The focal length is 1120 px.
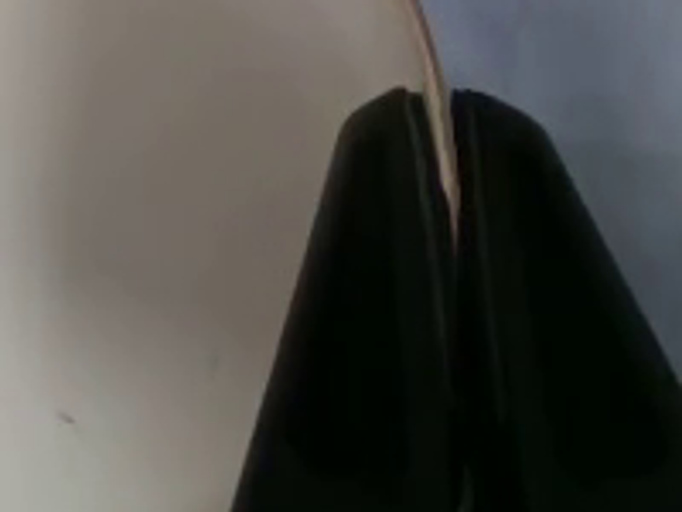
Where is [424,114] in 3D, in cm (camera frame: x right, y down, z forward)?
(0.9, -1.5, 11.4)

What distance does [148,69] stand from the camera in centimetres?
15.4

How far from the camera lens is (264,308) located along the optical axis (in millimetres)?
149

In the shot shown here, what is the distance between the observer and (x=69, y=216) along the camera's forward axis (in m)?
0.160

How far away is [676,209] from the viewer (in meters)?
0.719

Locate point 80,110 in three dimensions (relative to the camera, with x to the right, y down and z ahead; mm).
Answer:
(-37, -21, 159)

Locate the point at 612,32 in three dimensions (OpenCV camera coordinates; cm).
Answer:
(17.6, -14.5, 71.5)

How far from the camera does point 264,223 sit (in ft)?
0.487

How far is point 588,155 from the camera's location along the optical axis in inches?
28.83

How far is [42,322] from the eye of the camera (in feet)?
0.530

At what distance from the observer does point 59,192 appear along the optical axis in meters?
0.160

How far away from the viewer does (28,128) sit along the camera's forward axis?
16.1 centimetres

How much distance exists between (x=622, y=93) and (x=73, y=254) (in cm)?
60.9

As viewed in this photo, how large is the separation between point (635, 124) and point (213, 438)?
24.12 inches
